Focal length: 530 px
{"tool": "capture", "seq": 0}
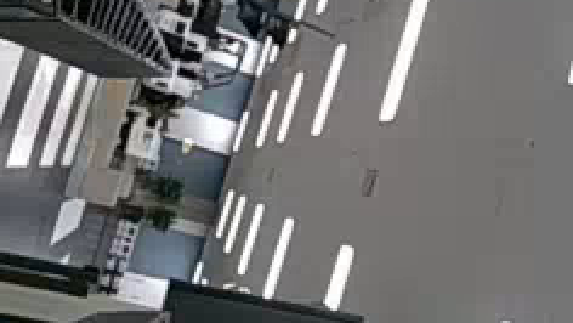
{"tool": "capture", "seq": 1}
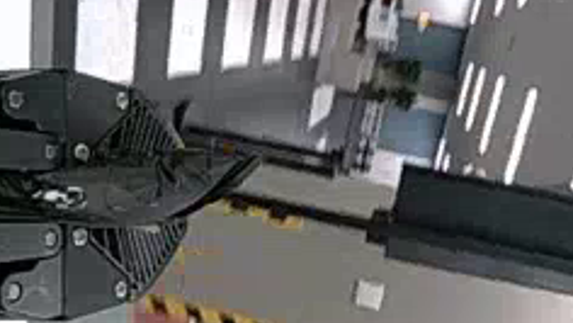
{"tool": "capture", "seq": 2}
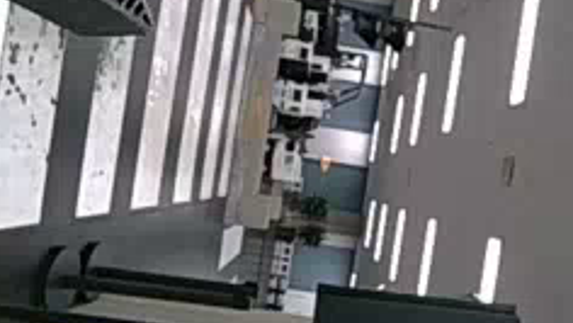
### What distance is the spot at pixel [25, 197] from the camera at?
It's 214 cm away.

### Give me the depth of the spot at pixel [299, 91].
Estimated at 974 cm.

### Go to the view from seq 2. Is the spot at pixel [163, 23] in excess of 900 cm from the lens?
no

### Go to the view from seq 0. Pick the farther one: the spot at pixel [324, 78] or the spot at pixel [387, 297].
The spot at pixel [324, 78] sits farther back.

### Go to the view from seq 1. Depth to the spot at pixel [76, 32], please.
Maybe 186 cm.

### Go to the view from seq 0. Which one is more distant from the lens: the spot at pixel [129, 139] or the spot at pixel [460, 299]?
The spot at pixel [129, 139] lies farther out.

